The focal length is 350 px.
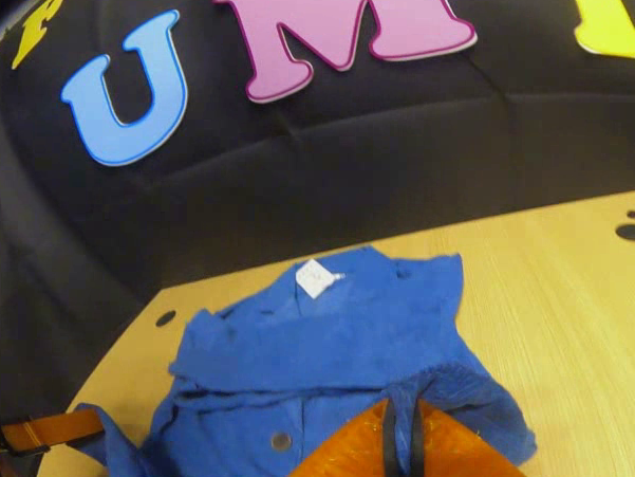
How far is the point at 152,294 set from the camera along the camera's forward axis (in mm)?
824

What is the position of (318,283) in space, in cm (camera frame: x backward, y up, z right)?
(-54.0, -8.2, 0.1)

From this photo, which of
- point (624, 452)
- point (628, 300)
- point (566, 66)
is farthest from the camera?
point (566, 66)

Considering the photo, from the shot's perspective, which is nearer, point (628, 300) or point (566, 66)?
point (628, 300)

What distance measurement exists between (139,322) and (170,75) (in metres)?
0.594

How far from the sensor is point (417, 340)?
329mm

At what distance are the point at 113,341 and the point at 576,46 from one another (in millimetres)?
1273

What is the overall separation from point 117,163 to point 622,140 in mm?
936

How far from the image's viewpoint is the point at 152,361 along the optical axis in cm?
52.8

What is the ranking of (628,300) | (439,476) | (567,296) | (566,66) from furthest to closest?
1. (566,66)
2. (567,296)
3. (628,300)
4. (439,476)

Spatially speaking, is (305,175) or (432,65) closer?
(432,65)

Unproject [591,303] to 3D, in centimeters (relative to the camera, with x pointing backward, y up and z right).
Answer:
(-26.4, -7.2, 28.3)

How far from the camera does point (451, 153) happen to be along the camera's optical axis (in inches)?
18.89

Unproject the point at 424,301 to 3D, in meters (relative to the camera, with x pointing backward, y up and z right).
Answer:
(-0.384, -0.086, 0.126)

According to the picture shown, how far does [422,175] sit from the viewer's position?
51.4 centimetres

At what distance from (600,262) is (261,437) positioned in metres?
0.455

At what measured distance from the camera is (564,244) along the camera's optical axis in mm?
380

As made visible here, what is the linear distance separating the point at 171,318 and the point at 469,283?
22.70 inches

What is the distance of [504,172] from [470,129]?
0.101 metres

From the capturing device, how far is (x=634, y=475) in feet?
0.303

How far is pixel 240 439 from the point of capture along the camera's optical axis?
0.935 feet

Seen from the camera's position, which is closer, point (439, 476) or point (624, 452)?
point (439, 476)

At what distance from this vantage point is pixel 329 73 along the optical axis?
45.3 cm
